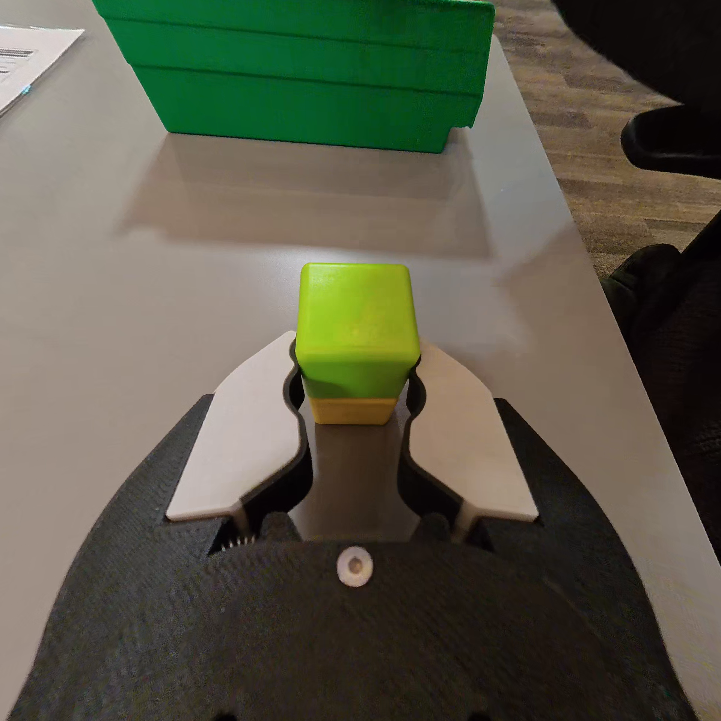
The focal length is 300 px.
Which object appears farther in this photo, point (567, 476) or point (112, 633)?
point (567, 476)

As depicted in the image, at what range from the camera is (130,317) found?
0.638ft

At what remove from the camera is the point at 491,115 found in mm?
340

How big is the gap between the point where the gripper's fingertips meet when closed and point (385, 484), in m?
0.08

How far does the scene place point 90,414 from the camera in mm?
165

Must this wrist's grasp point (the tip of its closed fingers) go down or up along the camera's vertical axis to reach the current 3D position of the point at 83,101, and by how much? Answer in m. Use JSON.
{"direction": "up", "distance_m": 0.250}

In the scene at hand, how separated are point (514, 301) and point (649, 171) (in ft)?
7.18

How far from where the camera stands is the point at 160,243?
225 millimetres

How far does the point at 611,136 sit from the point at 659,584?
8.101ft

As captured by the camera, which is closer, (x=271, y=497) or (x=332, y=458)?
(x=271, y=497)

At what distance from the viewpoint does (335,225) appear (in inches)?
9.65

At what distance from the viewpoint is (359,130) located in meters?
0.28

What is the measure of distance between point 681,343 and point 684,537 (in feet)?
0.48

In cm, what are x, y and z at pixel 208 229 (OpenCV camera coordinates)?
(-11.7, -10.1, 23.4)

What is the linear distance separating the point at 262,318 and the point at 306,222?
0.10 metres

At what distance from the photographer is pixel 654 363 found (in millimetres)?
235

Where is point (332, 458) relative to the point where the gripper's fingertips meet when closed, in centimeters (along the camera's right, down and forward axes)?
(-1.4, 6.2, 1.9)

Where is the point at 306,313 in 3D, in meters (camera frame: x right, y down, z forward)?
(-0.018, -0.016, 0.104)

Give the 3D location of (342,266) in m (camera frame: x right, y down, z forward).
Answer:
(-0.007, -0.035, 0.114)

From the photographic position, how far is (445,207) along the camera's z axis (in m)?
0.26

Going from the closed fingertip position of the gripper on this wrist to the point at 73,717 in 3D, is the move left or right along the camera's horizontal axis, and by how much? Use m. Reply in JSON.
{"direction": "left", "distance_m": 0.033}

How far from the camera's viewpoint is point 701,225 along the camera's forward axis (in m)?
1.42

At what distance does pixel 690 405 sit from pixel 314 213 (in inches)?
12.08

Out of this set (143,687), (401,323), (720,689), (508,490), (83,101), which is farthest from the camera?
(83,101)

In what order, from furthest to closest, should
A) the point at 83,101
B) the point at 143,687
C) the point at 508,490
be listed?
1. the point at 83,101
2. the point at 508,490
3. the point at 143,687

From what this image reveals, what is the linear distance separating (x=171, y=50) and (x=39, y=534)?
1.075 ft

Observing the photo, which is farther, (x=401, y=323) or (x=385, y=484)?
(x=385, y=484)
